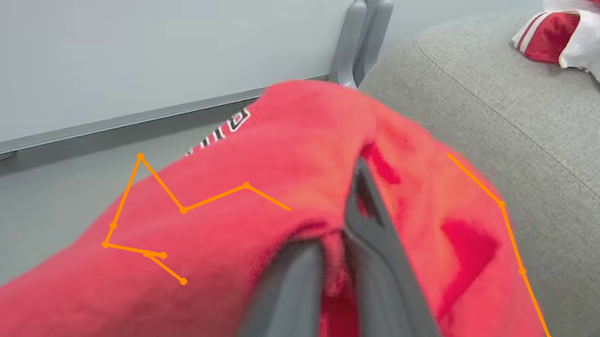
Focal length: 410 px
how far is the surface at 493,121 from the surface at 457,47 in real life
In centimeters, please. 10.4
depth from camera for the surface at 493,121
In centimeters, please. 36.9
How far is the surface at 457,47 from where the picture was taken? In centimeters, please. 42.3
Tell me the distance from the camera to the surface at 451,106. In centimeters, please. 39.3
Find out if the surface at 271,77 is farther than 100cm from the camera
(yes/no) no
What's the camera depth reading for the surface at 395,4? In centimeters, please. 76.1
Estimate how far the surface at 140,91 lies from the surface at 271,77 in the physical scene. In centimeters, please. 22.6
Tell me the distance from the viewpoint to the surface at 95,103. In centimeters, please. 56.5
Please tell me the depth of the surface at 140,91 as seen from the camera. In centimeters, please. 59.2
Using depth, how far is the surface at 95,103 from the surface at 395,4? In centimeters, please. 55.9
